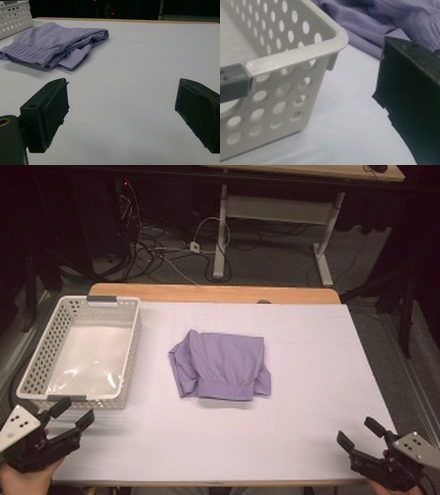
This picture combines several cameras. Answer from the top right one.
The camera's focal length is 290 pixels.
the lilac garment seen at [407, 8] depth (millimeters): 326
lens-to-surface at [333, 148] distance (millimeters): 211
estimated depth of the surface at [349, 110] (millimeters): 241
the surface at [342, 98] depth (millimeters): 250
